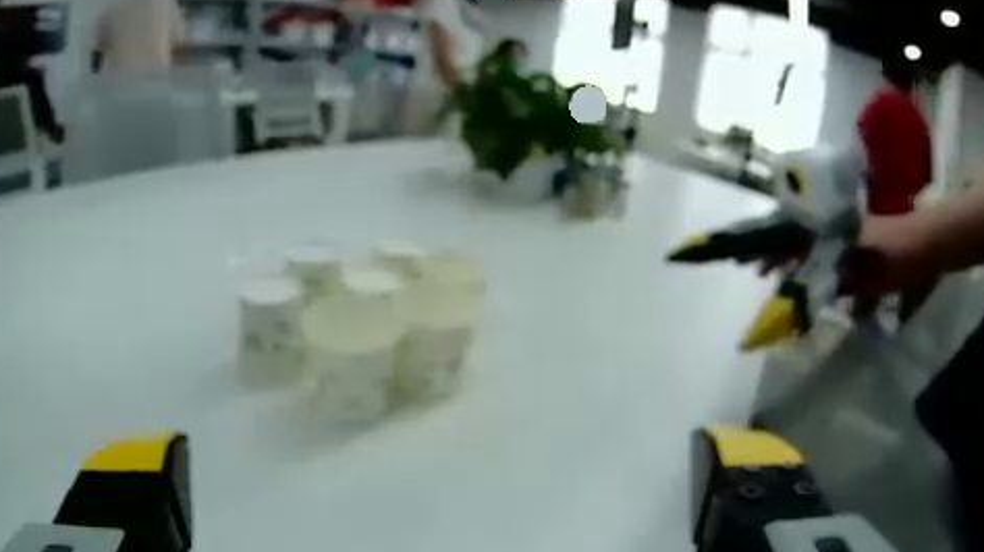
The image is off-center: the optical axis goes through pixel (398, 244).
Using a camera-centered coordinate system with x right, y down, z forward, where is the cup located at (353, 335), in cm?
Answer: (-5.4, 6.1, 30.4)
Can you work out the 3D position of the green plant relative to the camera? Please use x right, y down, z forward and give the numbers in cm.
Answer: (16.0, -25.3, 79.1)
